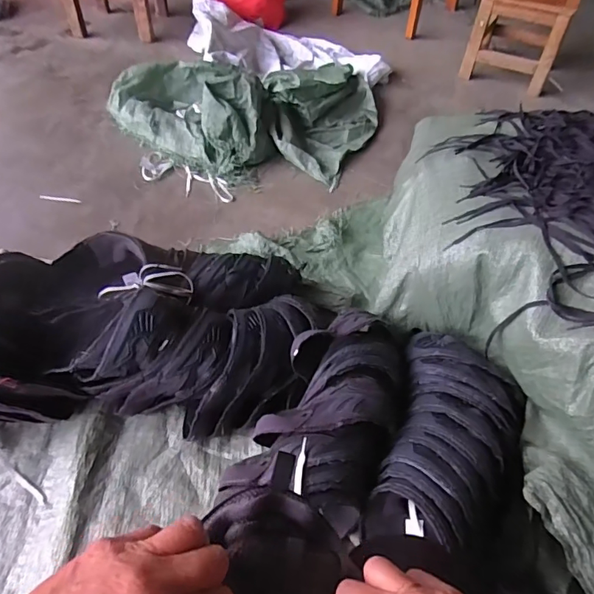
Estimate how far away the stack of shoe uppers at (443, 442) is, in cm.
72.1
